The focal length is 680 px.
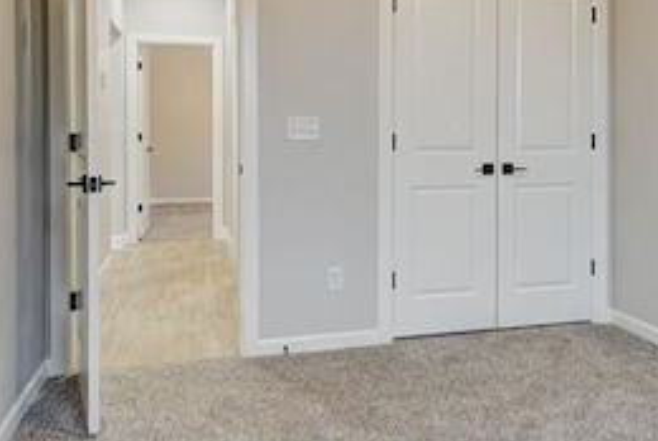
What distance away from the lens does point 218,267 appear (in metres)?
5.54

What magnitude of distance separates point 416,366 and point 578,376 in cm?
73

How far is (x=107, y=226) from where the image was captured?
5.54 m

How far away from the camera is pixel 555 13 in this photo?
139 inches

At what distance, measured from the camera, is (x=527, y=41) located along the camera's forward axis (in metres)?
3.51

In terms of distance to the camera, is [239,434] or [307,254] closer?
[239,434]

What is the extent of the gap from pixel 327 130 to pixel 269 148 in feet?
0.99

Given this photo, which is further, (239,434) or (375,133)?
(375,133)

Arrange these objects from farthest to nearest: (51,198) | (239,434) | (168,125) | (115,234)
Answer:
(168,125) > (115,234) > (51,198) > (239,434)

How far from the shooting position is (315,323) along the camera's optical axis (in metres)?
3.45

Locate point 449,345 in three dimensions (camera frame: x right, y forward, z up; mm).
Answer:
(626, 3475, -623)

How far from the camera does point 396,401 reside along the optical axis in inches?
111

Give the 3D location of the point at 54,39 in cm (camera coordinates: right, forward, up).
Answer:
(-121, 304, 82)

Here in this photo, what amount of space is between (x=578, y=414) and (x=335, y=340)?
1.26m

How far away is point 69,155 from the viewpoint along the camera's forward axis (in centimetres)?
311

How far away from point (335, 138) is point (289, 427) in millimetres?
1395

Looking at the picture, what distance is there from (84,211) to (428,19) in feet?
6.30

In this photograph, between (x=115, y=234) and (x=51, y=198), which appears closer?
(x=51, y=198)

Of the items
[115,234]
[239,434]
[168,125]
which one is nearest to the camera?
[239,434]

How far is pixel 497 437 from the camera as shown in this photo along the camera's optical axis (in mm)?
2491

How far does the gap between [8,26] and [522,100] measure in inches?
96.5

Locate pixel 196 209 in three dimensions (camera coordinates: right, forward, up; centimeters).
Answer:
(-173, 921, 19)

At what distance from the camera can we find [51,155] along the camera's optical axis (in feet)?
10.2
